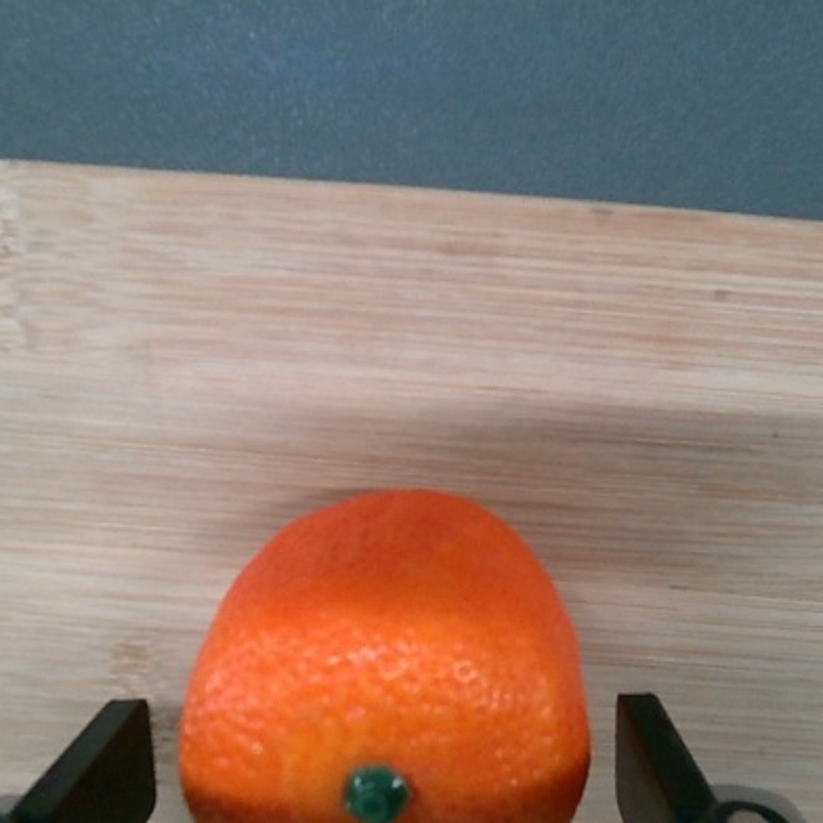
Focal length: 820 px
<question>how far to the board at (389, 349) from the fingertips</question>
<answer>Measured from the fingertips, the board at (389, 349) is 0.081 meters away.</answer>
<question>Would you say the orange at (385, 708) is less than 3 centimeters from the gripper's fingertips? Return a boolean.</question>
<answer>false</answer>
